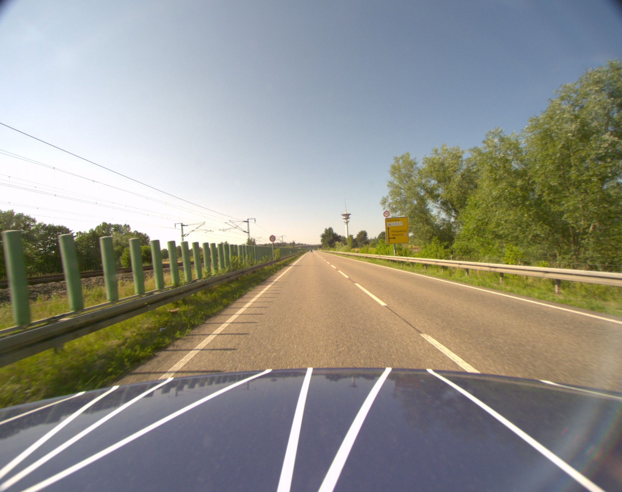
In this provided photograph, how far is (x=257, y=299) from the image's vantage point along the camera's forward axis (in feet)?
25.9

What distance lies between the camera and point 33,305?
9621mm

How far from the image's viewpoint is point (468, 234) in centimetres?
1691

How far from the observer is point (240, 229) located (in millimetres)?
45840

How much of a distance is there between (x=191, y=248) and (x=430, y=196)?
23.0m

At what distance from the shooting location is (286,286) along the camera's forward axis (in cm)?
1057

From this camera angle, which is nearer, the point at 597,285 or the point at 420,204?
the point at 597,285

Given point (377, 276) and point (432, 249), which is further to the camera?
point (432, 249)

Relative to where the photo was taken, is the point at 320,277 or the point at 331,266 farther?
the point at 331,266

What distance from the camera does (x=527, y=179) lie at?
15.2 meters

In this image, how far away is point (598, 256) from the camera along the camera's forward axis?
11.9 meters

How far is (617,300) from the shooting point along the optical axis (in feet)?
22.3

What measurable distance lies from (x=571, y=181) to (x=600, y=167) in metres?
0.97

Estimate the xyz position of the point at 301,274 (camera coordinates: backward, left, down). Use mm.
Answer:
(-15241, 657, 1890)

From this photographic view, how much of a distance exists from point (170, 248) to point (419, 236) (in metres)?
25.2

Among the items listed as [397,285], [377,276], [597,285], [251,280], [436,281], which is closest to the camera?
[597,285]

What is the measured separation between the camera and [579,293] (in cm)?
645

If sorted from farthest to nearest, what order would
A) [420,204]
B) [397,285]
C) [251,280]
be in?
[420,204], [251,280], [397,285]

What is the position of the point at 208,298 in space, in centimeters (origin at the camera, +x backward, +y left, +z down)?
(-767, 342, 177)

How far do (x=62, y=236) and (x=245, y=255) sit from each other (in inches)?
4033

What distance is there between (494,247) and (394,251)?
31.5 ft

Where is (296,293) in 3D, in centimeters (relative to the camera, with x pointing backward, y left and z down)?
(-873, 57, 180)

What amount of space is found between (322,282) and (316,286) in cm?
101
